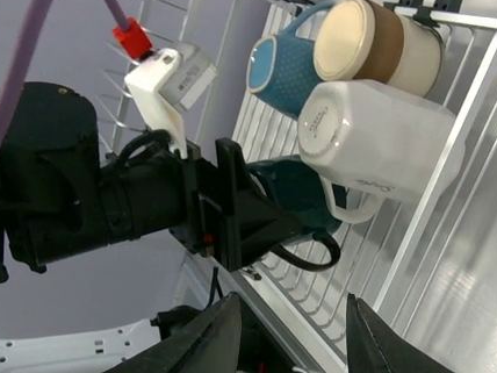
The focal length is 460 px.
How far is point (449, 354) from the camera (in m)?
0.401
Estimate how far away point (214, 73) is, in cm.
29.7
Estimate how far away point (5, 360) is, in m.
0.466
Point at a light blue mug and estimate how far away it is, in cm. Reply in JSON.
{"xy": [281, 74], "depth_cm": 39.0}
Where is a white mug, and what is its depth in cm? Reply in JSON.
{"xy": [372, 136], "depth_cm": 30.1}
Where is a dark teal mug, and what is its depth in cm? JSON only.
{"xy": [283, 179], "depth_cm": 42.0}
